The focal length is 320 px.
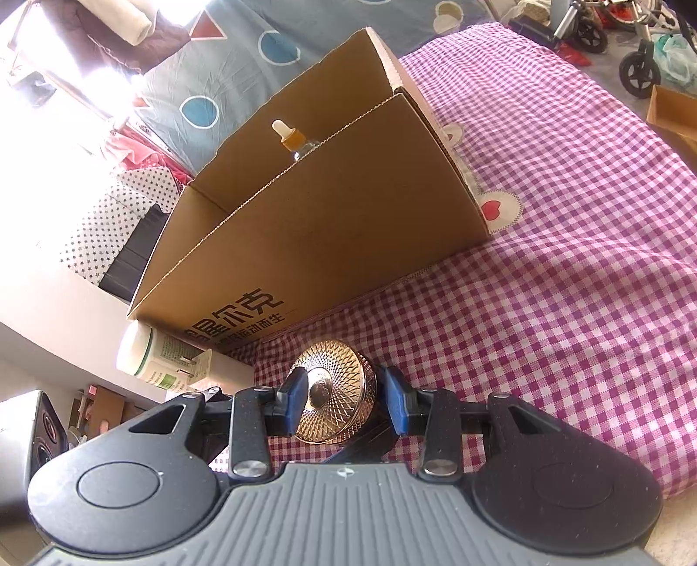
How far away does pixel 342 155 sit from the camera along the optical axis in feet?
0.440

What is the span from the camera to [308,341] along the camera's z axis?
237 mm

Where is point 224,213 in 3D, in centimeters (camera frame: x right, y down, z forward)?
(-16.1, -11.1, 40.1)

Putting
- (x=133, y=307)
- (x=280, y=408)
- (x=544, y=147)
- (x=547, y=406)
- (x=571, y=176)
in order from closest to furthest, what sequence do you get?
(x=280, y=408) < (x=547, y=406) < (x=571, y=176) < (x=544, y=147) < (x=133, y=307)

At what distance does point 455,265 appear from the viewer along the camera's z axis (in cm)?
18.7

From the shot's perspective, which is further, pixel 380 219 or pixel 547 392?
pixel 380 219

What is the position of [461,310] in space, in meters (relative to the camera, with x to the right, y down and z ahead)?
(0.063, 0.008, 0.171)

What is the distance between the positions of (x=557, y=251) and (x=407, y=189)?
0.084 m

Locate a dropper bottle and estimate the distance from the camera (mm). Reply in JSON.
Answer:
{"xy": [290, 139], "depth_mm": 265}

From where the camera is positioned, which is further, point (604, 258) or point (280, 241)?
point (280, 241)

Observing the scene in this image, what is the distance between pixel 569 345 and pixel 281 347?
0.207 meters

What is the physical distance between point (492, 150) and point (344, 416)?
0.211 meters

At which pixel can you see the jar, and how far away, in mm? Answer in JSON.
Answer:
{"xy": [336, 388], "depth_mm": 133}

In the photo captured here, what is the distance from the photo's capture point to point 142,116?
1295mm

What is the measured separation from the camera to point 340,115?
30.1 cm

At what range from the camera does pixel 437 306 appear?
0.184 meters

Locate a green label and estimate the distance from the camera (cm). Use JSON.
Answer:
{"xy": [167, 381], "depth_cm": 25.0}

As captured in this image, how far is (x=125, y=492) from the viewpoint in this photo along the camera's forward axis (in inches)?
1.67

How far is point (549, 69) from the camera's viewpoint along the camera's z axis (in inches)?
7.86
